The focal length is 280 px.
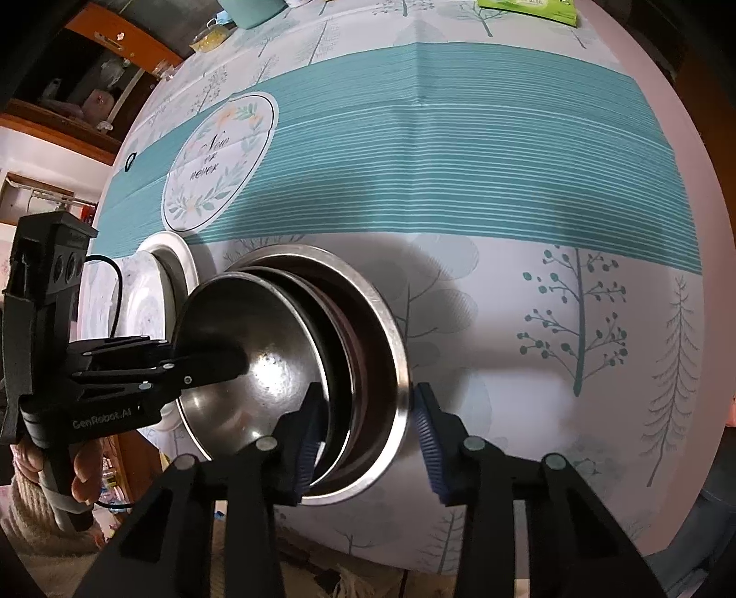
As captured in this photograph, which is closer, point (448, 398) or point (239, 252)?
point (448, 398)

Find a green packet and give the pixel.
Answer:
(528, 6)

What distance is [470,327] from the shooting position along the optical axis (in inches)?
6.27

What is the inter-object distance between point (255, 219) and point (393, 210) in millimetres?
120

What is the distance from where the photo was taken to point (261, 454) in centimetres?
7.1

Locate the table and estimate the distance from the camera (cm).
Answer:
[506, 161], 15.6 cm

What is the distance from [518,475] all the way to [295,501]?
0.06 metres

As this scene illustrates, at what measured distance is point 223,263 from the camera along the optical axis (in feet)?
0.74

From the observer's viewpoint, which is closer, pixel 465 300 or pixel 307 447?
pixel 307 447

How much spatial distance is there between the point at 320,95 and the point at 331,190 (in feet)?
0.41

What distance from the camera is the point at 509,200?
0.15 m

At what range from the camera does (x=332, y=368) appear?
0.11m

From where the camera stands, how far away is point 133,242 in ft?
0.99

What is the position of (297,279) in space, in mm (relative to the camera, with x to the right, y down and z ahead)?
(-32, -17, 123)

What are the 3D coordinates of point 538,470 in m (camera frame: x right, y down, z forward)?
(0.050, 0.046, 0.063)

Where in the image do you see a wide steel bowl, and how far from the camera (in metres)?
(395, 349), 0.120 metres

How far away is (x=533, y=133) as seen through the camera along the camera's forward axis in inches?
5.84

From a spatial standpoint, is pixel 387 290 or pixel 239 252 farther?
pixel 239 252

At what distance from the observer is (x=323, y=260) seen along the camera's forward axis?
13.2 cm

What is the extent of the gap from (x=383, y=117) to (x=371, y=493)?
0.940 feet
